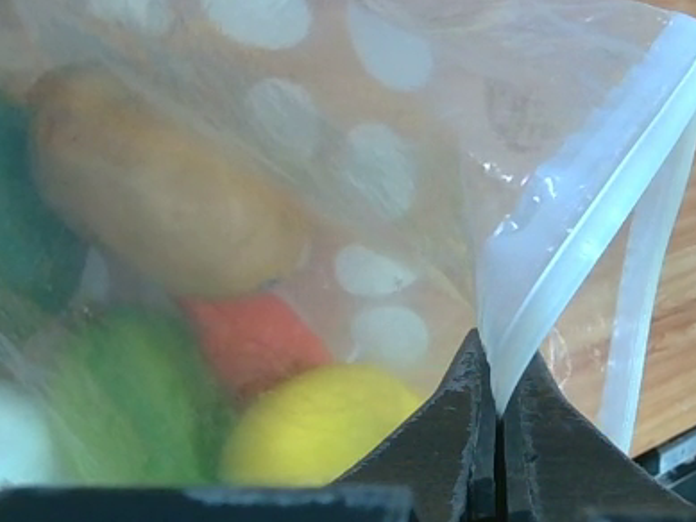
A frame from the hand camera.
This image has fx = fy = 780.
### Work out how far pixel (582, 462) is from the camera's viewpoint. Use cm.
8.2cm

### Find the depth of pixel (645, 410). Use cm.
41.7cm

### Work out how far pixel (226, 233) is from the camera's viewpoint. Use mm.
245mm

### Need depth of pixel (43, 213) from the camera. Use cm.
28.6cm

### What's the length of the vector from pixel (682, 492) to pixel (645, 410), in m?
0.058m

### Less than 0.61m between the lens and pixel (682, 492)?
yes

